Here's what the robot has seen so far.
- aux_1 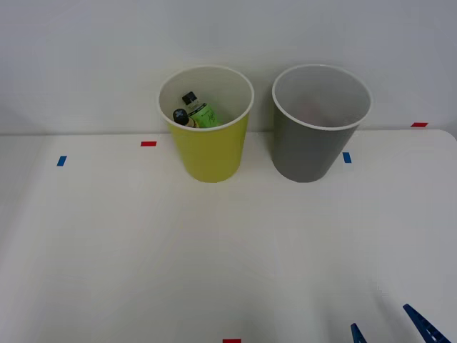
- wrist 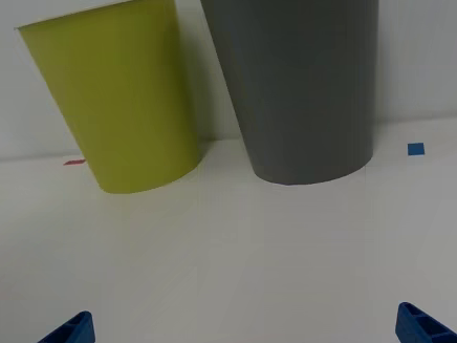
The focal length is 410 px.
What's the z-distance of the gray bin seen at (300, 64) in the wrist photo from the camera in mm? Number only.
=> 411
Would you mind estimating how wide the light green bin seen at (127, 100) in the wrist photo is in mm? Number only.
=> 172
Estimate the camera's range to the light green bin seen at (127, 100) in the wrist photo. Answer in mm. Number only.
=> 497
